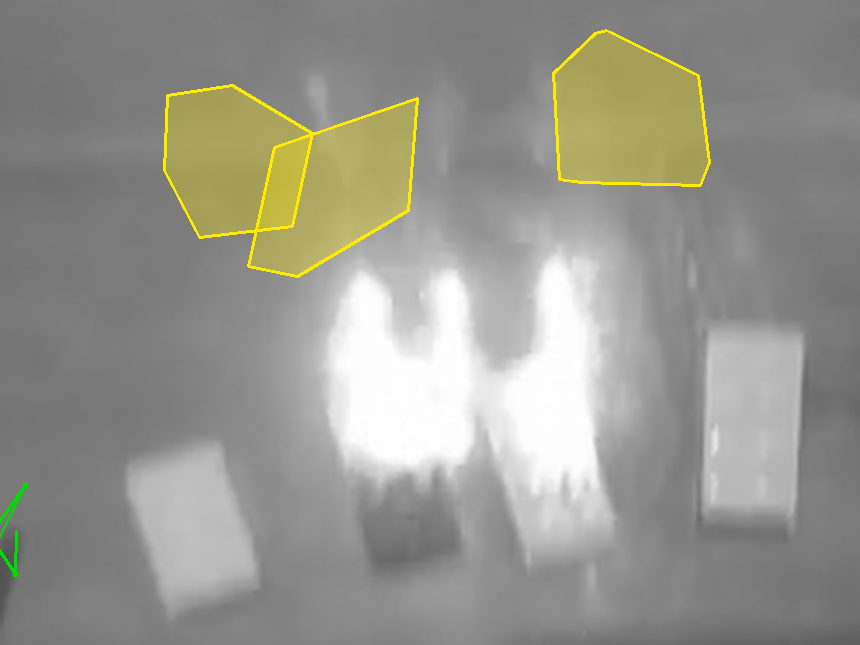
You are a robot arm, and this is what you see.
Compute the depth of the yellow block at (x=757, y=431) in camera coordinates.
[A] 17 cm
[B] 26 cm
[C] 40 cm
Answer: B
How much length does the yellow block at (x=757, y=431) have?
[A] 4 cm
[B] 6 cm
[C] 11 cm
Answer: A
